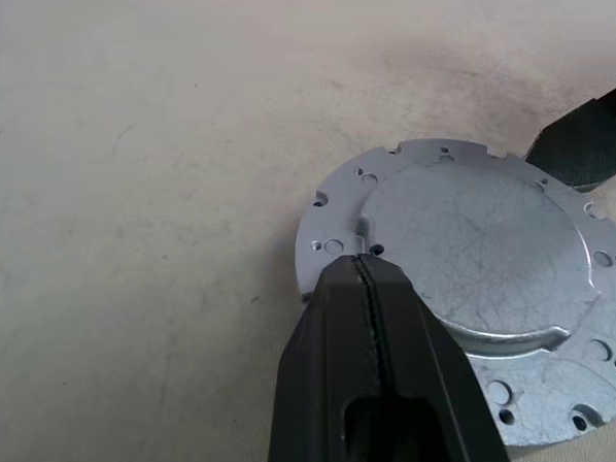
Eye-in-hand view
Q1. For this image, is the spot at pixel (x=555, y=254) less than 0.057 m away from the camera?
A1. nope

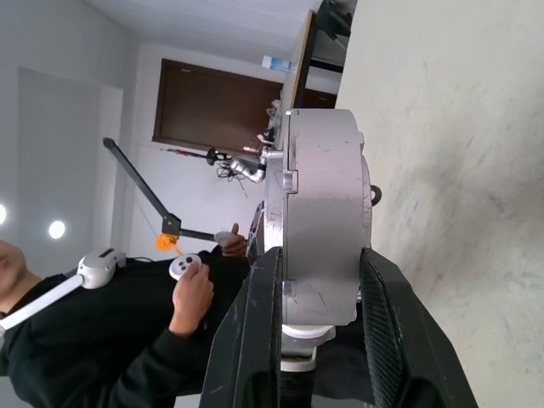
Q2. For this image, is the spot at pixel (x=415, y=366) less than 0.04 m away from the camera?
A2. nope

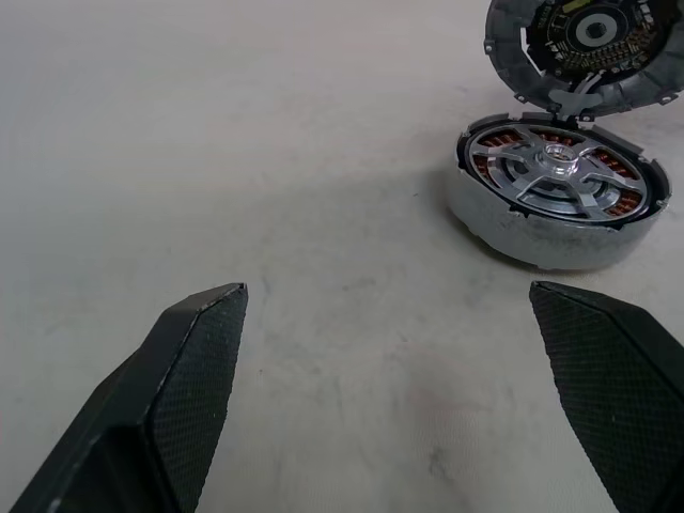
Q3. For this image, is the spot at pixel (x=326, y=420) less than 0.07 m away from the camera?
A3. nope

